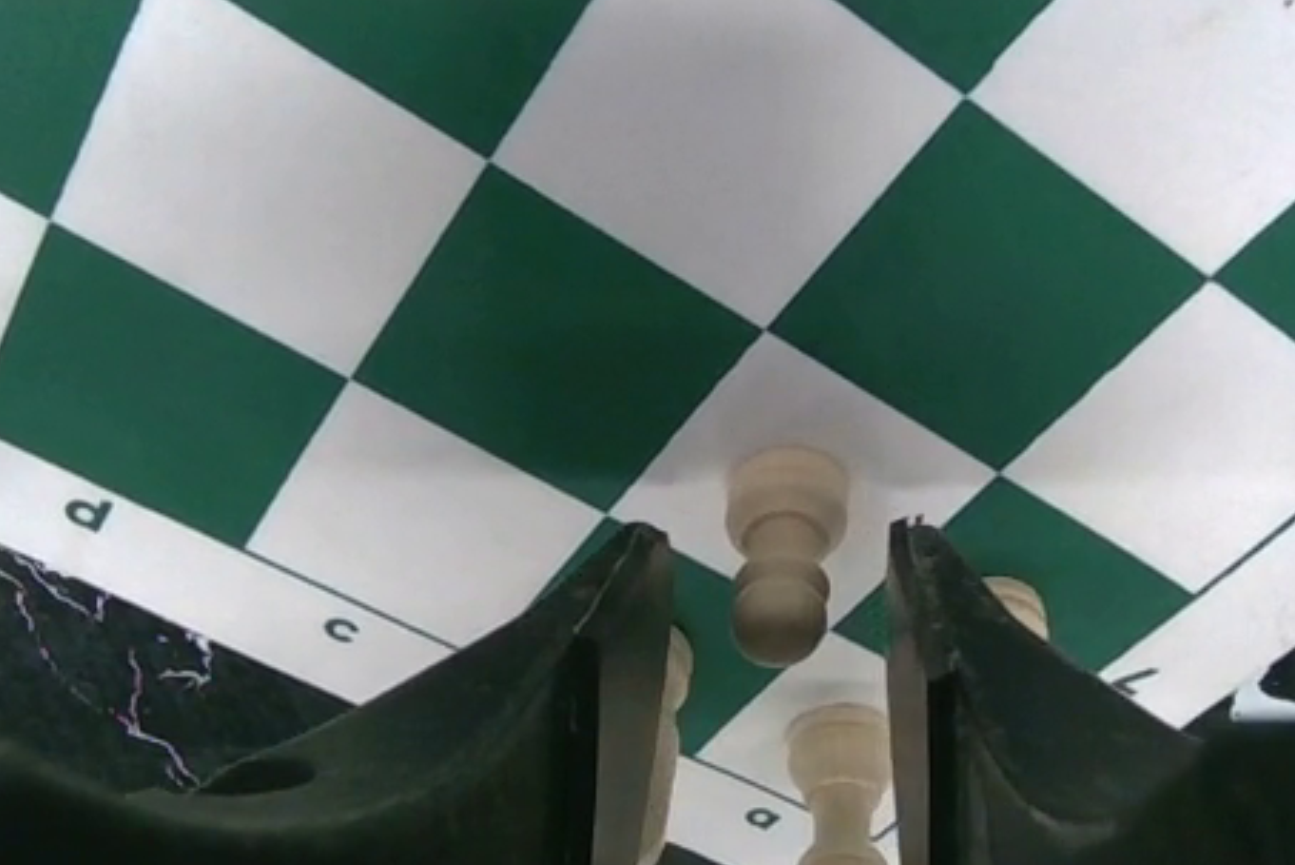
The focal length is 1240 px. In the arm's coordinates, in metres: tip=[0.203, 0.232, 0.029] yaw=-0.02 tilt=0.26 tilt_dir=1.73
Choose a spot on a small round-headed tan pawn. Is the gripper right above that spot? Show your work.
Small round-headed tan pawn: at (785, 515)
Spot straight below the gripper: (769, 553)
Gap right in the picture ≈ 0.002 m
Gap up in the picture ≈ -0.001 m
Picture right, in the arm's axes = (cos(yaw), sin(yaw)) = (cos(-0.02), sin(-0.02)) = (1.000, -0.020)
Picture up, in the arm's axes = (-sin(yaw), cos(yaw)) = (0.020, 1.000)
Move = gap right × picture right + gap up × picture up = 0.002 × (1.000, -0.020) + (-0.001) × (0.020, 1.000) = (0.002, -0.001) m
New position = tip + move = (0.203, 0.232) + (0.002, -0.001) = (0.205, 0.231) m
Distance to move = √(0.002² + (-0.001)²) = 0.002 m
Lined up (within 0.02 m)? 0.002 < 0.02, so yes
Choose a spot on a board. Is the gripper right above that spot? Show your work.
Board: at (1156, 115)
Spot straight below the gripper: (769, 553)
Gap right in the picture ≈ 0.042 m
Gap up in the picture ≈ 0.050 m
Picture right, in the arm's axes = (cos(yaw), sin(yaw)) = (cos(-0.02), sin(-0.02)) = (1.000, -0.020)
Picture up, in the arm's axes = (-sin(yaw), cos(yaw)) = (0.020, 1.000)
Move = gap right × picture right + gap up × picture up = 0.042 × (1.000, -0.020) + 0.050 × (0.020, 1.000) = (0.043, 0.049) m
New position = tip + move = (0.203, 0.232) + (0.043, 0.049) = (0.246, 0.281) m
Distance to move = √(0.043² + 0.049²) = 0.065 m
Lined up (within 0.02 m)? 0.065 ≥ 0.02, so no
